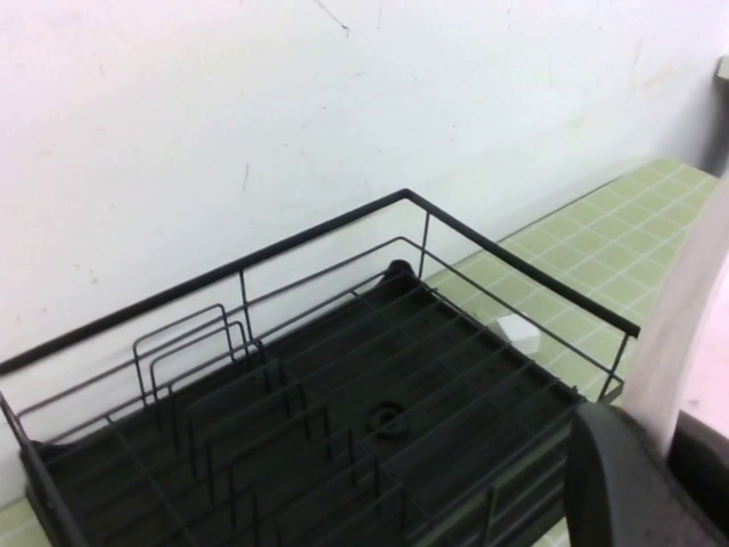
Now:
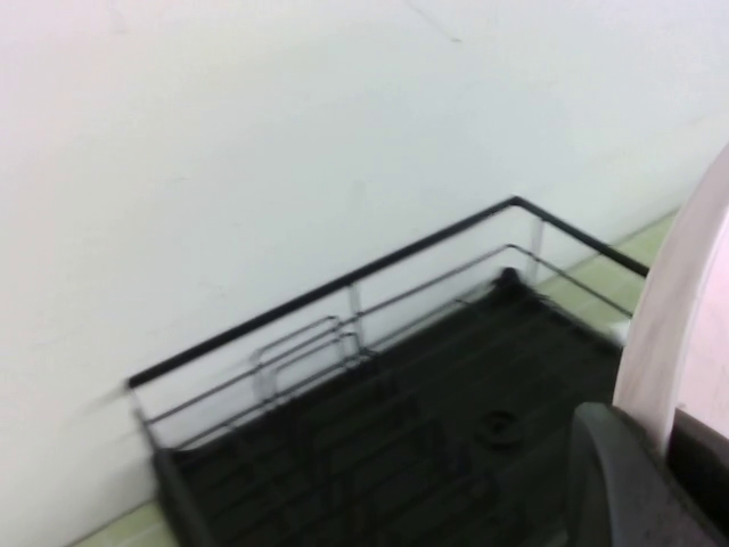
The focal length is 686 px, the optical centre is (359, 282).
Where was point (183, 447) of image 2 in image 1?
[56, 441]
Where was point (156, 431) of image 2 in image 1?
[25, 424]
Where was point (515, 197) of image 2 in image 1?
[405, 190]
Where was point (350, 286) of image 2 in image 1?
[239, 274]
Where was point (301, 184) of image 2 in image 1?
[189, 166]
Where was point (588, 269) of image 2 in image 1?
[472, 264]
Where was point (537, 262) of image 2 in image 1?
[425, 255]
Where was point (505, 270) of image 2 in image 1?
[394, 262]
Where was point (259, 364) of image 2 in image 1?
[136, 355]
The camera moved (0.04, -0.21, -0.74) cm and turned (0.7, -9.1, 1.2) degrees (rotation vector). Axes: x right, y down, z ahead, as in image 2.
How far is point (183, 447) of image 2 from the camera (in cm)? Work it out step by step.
In image 1: (56, 441)
Lens distortion: small
With the camera's turn undone = (56, 441) rotated by (-0.7, 9.1, -1.2) degrees = (181, 446)
Shift in x = 181 - 183 = -2 px, too small to triangulate
Depth by eye ≈ 62.8 cm
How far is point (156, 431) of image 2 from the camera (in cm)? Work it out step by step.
In image 1: (25, 424)
Lens distortion: small
With the camera's turn undone = (25, 424) rotated by (-0.7, 9.1, -1.2) degrees = (153, 429)
Shift in x = 153 - 156 = -3 px, too small to triangulate
Depth by eye ≈ 61.4 cm
